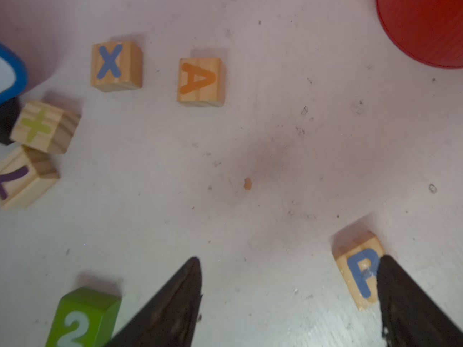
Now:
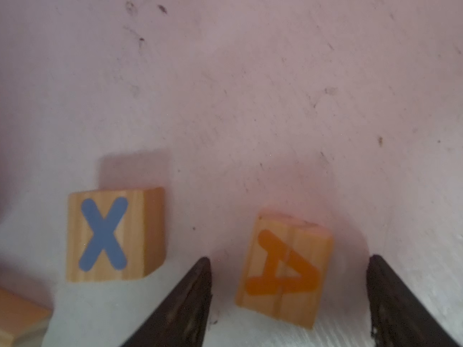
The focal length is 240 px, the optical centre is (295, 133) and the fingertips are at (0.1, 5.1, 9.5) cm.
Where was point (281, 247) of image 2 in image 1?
[194, 68]
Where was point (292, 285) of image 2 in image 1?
[202, 84]
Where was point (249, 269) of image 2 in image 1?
[180, 82]
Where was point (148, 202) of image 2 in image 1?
[133, 50]
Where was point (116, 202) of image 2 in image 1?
[116, 46]
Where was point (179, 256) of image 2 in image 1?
[149, 84]
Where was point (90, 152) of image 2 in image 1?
[103, 33]
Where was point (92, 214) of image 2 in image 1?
[104, 52]
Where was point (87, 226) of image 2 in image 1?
[101, 58]
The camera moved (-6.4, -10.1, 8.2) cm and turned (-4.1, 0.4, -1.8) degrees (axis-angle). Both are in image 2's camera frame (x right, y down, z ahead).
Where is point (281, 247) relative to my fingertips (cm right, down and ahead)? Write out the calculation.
In image 1: (194, 68)
Lens distortion: small, but non-square pixels can throw off triangulation
Estimated depth ≈ 8.9 cm
Right of the camera ≈ -0.5 cm
Down from the camera ≈ 4.0 cm
Offset = (right, down, depth) - fingertips = (-0.5, 4.0, 8.9) - (0.1, 5.1, 9.5) = (-0.6, -1.1, -0.6) cm
Is that point where the fingertips would close? maybe
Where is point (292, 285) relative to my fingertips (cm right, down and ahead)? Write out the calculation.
In image 1: (202, 84)
Lens distortion: small
With the camera's turn undone = (202, 84) rotated by (4.1, -0.4, 1.8) degrees = (200, 63)
Disparity in y = 63 - 285 = -222 px
Pixels from centre = 63 - 133 = -70 px
Depth = (focal length × move down - pixels from centre × move ahead) / disparity = (240 × (-10.1) - (-70) × 8.2) / (-222) = (-2424 - (-574)) / (-222) = -1850 / (-222) = 8.3 cm
Right of the camera ≈ -0.1 cm
Down from the camera ≈ 4.9 cm
Offset = (right, down, depth) - fingertips = (-0.1, 4.9, 8.3) - (0.1, 5.1, 9.5) = (-0.2, -0.2, -1.2) cm
Is that point where the fingertips would close? yes
